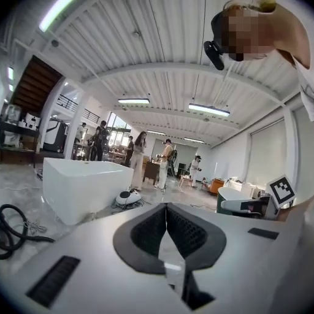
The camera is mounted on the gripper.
[INFO] distance from camera to the robot vacuum near column 127, row 197: 143 centimeters
[INFO] distance from camera to the spot at column 122, row 114: 462 centimeters
[INFO] distance from camera to the large white tub near column 86, row 185: 88 centimeters
[INFO] distance from camera to the spot at column 221, row 196: 118 centimeters
[INFO] distance from camera to the spot at column 208, row 168: 481 centimeters
[INFO] distance from camera to the spot at column 104, row 198: 120 centimeters
[INFO] true distance the spot at column 180, row 143 to the large white tub near column 86, row 185: 507 centimeters
